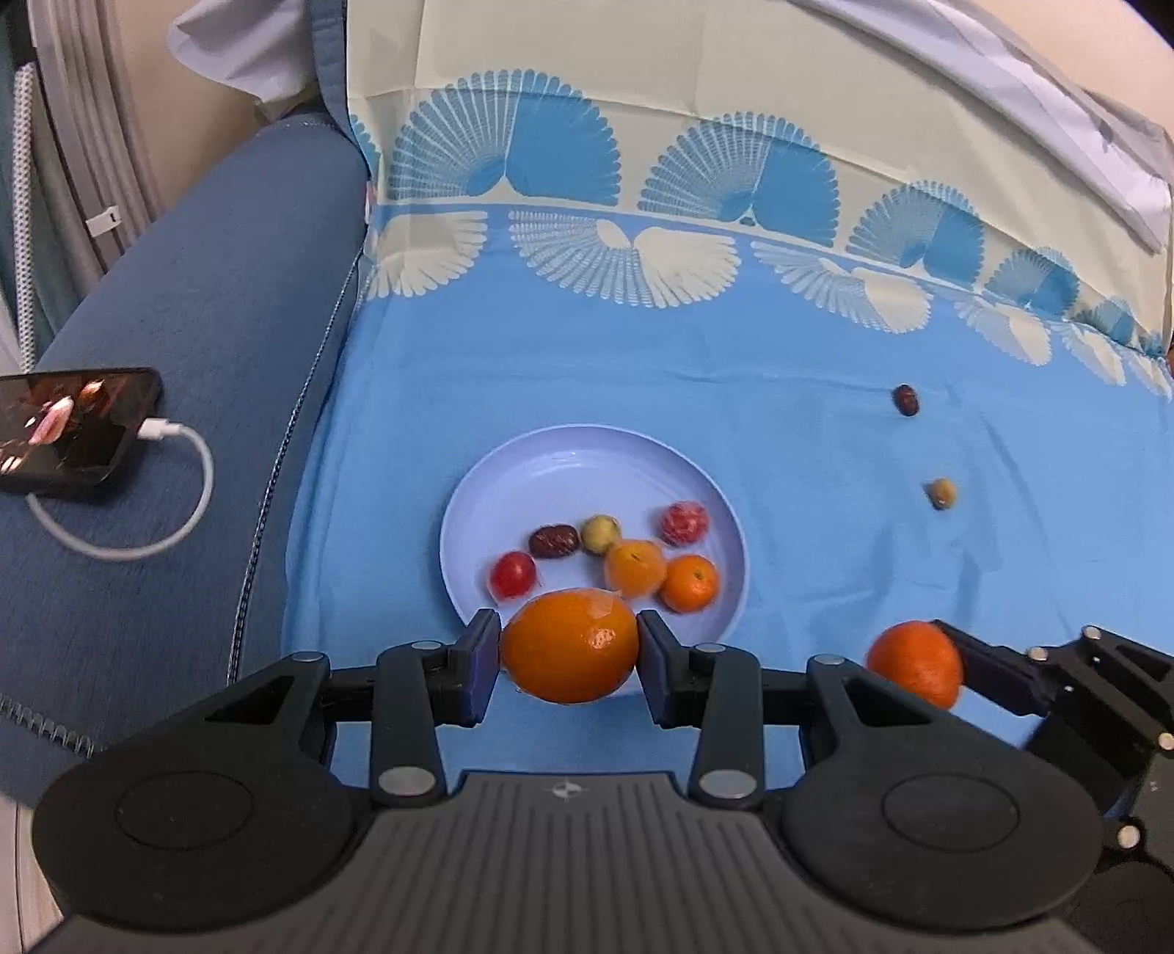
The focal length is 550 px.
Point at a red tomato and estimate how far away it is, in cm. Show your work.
Pixel: (515, 574)
Edges: (488, 579), (536, 570)
Apparent span = √((536 - 488)² + (579 - 570)²) = 49 px
True span ≈ 2.9 cm
Depth = focal length × true span / apparent span = 550 × 2.9 / 49 = 32.6 cm
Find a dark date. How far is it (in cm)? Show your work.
Pixel: (556, 541)
Edges: (528, 541), (580, 541)
Apparent span = 580 - 528 = 52 px
True span ≈ 3.3 cm
Depth = focal length × true span / apparent span = 550 × 3.3 / 52 = 34.9 cm
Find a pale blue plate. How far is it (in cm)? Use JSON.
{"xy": [556, 475], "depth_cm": 39.1}
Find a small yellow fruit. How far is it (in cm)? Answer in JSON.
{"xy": [601, 531], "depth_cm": 34.9}
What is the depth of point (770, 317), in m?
0.55
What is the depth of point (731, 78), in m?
0.48
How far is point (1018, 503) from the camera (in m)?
0.42
